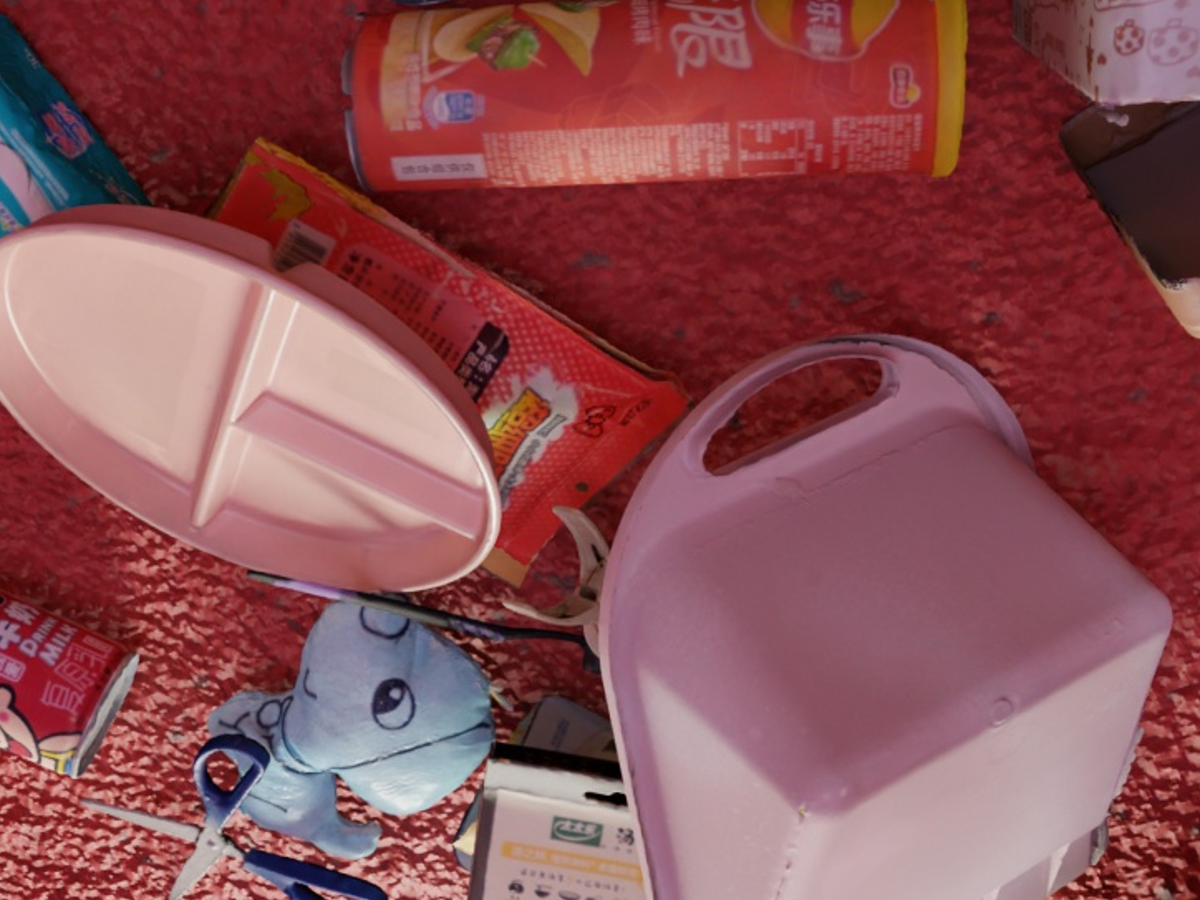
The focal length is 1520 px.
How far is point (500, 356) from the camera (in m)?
0.591
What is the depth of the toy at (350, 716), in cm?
70.8
